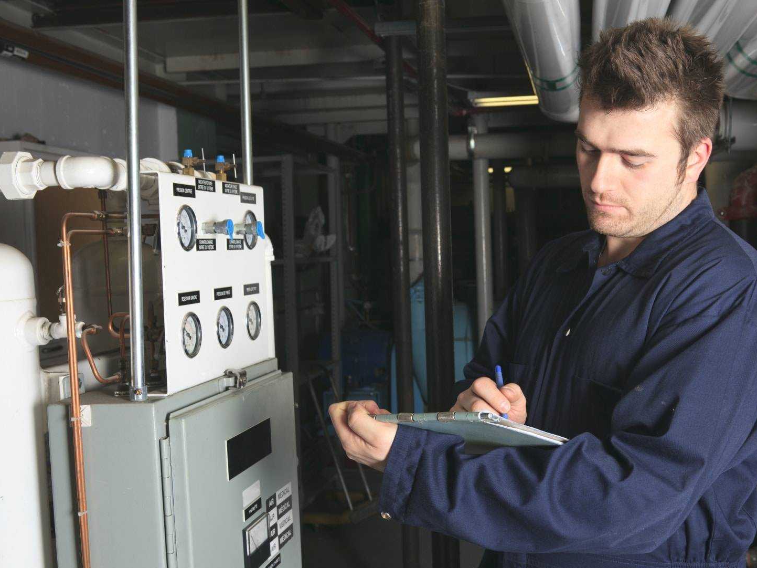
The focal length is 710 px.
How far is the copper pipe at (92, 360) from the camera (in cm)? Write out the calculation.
Opposite edges: (86, 325), (110, 384)
True span: about 12.2 cm
Span in the image = sqrt((110 - 86)^2 + (384 - 325)^2) = 64 px
Distance from the camera = focal length * true span / span in the image = 710 * 12.2 / 64 = 135.3 cm
